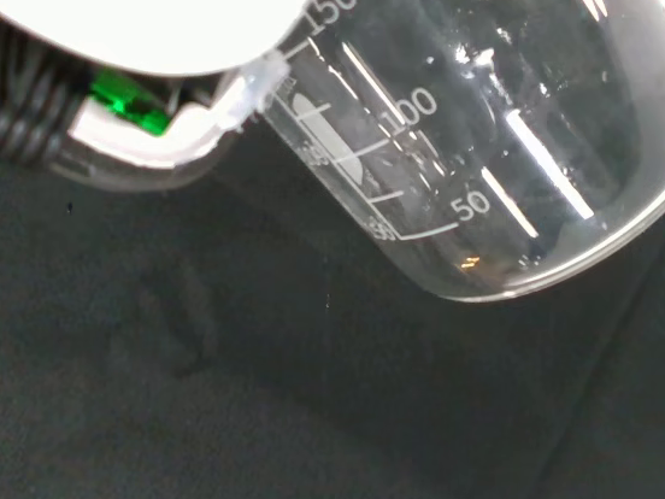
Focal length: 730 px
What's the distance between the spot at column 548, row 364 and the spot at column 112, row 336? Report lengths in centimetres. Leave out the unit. 22
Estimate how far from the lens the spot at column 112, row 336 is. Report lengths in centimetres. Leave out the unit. 28
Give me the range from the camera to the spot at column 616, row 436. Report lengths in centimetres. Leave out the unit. 41
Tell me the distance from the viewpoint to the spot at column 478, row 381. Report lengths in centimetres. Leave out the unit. 36
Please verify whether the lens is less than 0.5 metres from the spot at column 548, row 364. Yep
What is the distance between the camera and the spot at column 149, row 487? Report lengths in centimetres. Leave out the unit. 30
